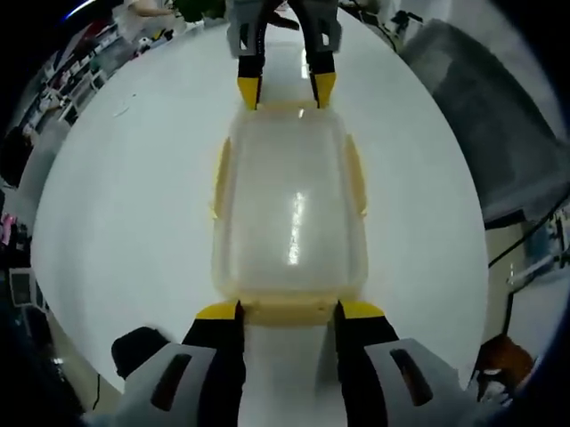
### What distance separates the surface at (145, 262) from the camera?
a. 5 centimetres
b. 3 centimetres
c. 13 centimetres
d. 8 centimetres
c

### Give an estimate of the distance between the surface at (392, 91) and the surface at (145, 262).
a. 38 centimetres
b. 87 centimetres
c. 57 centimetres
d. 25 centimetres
a

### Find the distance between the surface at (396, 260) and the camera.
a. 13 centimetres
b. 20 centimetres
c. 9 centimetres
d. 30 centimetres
a

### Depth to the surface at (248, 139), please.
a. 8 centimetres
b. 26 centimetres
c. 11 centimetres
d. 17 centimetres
d

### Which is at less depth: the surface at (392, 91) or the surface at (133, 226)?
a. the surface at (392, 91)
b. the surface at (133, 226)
b

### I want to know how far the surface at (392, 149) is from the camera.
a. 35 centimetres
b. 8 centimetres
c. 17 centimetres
c

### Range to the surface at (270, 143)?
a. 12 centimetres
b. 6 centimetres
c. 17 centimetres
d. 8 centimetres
c

